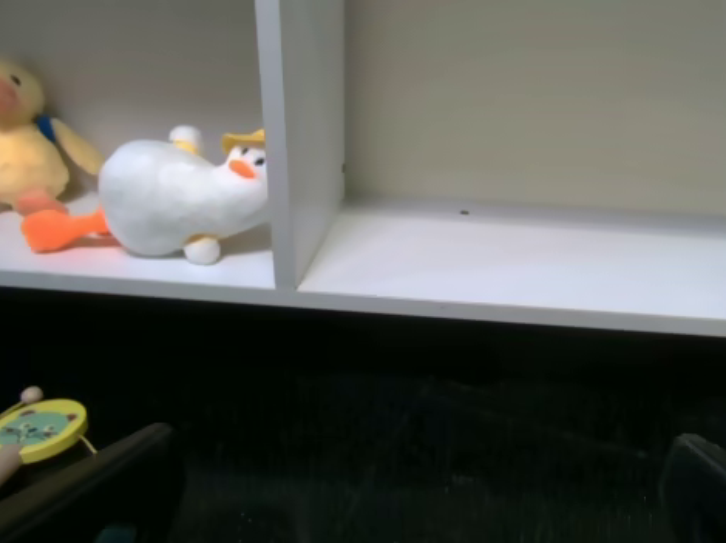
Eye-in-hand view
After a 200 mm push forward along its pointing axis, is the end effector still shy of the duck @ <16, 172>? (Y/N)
Y.
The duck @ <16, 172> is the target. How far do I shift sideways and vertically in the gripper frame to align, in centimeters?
Left by 31.3 cm, down by 3.2 cm.
